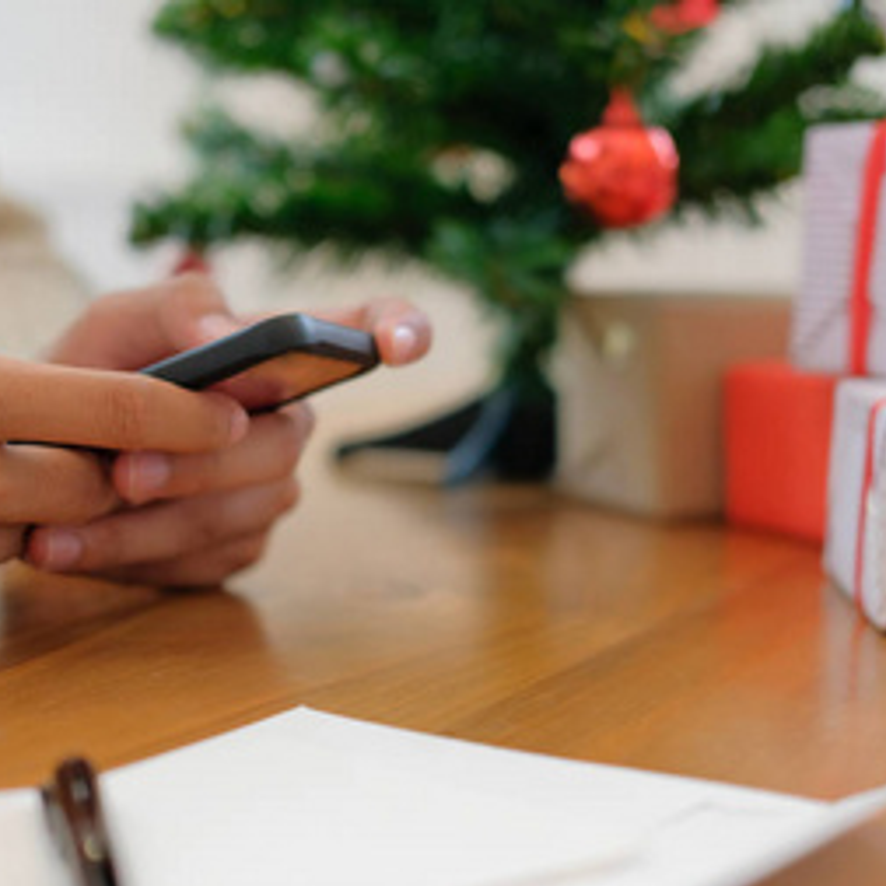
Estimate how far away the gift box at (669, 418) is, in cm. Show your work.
Opposite edges: (552, 353), (786, 353)
True size parallel to the image plane ≈ 15.0 cm
Size in the image = 786 − 552 = 234 px
Focal length ≈ 1430 px
Distance = focal length × true size ÷ size in the image = 1430 × 15.0 ÷ 234 = 91.7 cm
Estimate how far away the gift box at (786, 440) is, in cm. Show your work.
Opposite edges: (780, 360), (769, 532)
True size parallel to the image plane ≈ 10.2 cm
Size in the image = √((780 − 769)² + (532 − 360)²) = 172 px
Distance = focal length × true size ÷ size in the image = 1430 × 10.2 ÷ 172 = 84.8 cm
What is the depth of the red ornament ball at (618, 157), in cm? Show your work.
Opposite edges: (665, 129), (591, 215)
True size parallel to the image plane ≈ 6.9 cm
Size in the image = √((665 − 591)² + (215 − 129)²) = 113 px
Distance = focal length × true size ÷ size in the image = 1430 × 6.9 ÷ 113 = 87.3 cm
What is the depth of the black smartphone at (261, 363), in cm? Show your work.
Opposite edges: (142, 372), (380, 358)
True size parallel to the image plane ≈ 9.5 cm
Size in the image = √((380 − 142)² + (372 − 358)²) = 238 px
Distance = focal length × true size ÷ size in the image = 1430 × 9.5 ÷ 238 = 57.1 cm
